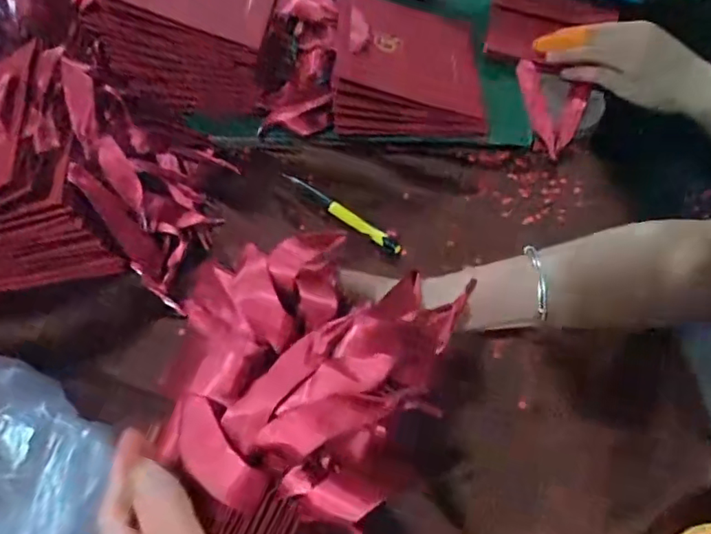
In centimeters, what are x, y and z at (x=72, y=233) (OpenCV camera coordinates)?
(-21.2, -2.5, 41.1)

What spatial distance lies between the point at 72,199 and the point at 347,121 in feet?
0.79

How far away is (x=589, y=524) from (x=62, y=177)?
1.386 feet

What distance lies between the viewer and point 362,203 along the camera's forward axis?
491 millimetres

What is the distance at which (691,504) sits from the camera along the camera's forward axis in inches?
13.13

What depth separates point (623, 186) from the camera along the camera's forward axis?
0.51 meters

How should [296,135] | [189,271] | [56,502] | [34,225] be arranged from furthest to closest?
1. [296,135]
2. [189,271]
3. [34,225]
4. [56,502]

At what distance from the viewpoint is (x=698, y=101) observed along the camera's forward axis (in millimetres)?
521

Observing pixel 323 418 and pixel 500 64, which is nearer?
pixel 323 418

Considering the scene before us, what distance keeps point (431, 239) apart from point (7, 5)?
45.8 cm

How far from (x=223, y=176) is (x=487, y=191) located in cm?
23.8

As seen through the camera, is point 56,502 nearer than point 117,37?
Yes

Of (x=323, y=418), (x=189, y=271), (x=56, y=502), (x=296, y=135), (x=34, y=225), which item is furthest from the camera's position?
(x=296, y=135)

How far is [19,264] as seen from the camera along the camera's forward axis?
0.43 metres

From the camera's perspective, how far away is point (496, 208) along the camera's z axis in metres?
0.48

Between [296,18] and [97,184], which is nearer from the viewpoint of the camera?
[97,184]

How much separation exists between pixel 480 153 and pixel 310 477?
14.51 inches

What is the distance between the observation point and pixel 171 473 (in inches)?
9.06

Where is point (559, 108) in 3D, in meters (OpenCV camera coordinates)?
(0.196, -0.153, 0.527)

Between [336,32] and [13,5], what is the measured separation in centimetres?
30.9

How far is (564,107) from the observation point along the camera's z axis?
0.53m

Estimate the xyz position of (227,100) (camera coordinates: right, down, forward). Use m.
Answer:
(-0.121, -0.158, 0.518)

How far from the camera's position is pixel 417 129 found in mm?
505
